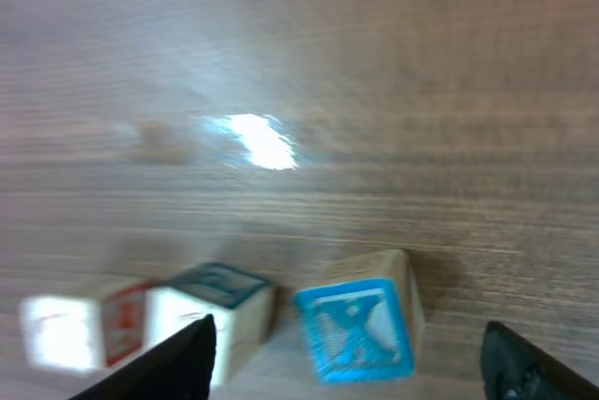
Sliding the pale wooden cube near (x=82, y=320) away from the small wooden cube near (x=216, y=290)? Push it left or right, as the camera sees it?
left
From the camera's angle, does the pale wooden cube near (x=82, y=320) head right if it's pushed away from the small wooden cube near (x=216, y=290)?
no
